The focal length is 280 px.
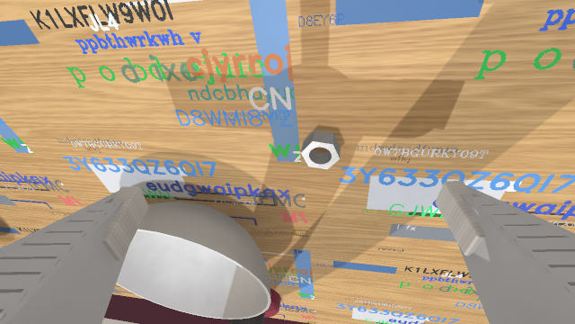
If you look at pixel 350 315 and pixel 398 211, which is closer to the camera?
pixel 398 211

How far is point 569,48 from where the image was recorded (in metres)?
0.146

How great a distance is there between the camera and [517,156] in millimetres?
195

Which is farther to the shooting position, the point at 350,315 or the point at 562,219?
the point at 350,315

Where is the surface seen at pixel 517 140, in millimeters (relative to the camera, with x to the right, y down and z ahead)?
(156, -14, 187)

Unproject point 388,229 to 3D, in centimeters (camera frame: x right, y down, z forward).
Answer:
(10.1, 6.8, 27.6)

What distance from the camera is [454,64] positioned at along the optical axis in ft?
0.528

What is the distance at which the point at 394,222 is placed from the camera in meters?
0.267

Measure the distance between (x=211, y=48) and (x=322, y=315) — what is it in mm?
446

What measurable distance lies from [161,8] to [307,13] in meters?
0.089

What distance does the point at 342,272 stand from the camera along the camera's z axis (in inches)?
13.77

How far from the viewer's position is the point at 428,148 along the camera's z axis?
204 mm

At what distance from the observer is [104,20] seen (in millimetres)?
178

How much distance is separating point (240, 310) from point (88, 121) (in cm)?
25.9

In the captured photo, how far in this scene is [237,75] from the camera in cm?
18.9

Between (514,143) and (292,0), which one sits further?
(514,143)

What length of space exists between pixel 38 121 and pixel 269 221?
239 mm

